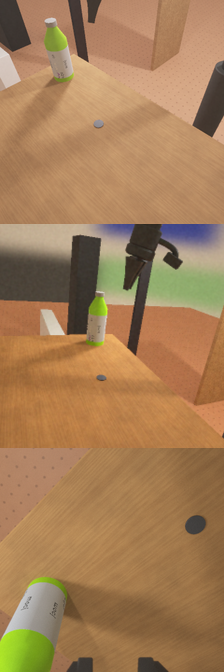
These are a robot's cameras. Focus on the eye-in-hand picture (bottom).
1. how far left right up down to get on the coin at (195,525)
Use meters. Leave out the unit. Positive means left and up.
[-0.124, 0.046]
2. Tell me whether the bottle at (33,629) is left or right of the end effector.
left
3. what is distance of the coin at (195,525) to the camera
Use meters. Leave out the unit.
0.299
